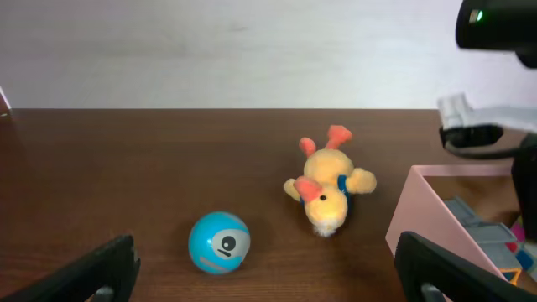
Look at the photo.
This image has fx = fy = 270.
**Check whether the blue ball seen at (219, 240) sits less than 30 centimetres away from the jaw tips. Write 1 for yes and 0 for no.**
1

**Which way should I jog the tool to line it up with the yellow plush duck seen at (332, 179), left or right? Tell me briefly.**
Right, judging by the image.

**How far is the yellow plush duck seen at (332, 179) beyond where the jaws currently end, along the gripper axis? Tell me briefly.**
Still 20.9 centimetres.

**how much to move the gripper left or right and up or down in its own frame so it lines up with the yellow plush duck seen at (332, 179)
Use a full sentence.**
Move the gripper 7.6 centimetres to the right and 10.2 centimetres down.

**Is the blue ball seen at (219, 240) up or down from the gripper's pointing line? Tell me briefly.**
It's down in the gripper's frame.

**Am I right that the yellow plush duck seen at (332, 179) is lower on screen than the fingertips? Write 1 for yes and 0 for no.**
0.

